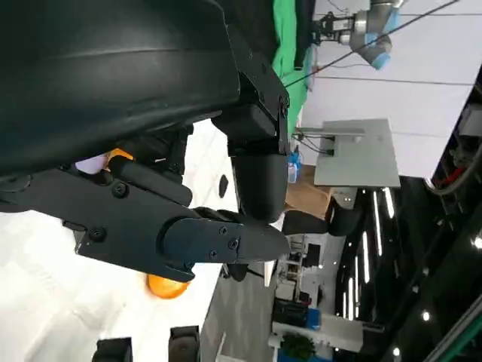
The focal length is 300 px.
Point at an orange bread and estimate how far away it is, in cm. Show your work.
Pixel: (167, 286)
Edges: (146, 284), (183, 291)
Size in pixels = √((183 − 146)² + (291 − 284)²) = 38 px
Real size ≈ 5.4 cm
Distance = focal length × real size / size in pixels = 300 × 5.4 / 38 = 42.6 cm
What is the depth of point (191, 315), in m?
0.592
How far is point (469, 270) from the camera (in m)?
2.724
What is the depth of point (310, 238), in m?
5.836
